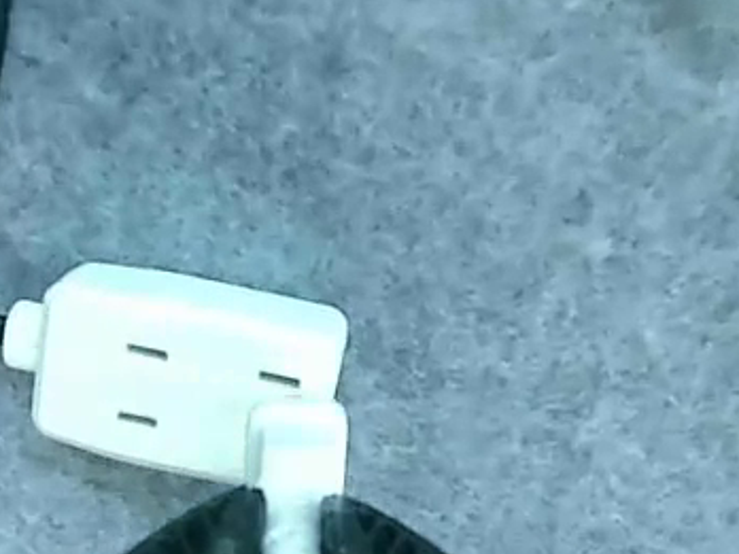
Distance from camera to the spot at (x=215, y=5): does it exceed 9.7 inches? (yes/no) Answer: no
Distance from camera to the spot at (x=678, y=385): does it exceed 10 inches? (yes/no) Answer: no
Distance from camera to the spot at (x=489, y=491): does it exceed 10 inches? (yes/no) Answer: no
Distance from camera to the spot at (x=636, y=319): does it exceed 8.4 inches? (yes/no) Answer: no
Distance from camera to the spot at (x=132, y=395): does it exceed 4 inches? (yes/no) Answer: yes
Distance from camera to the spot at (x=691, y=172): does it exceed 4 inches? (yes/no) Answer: yes
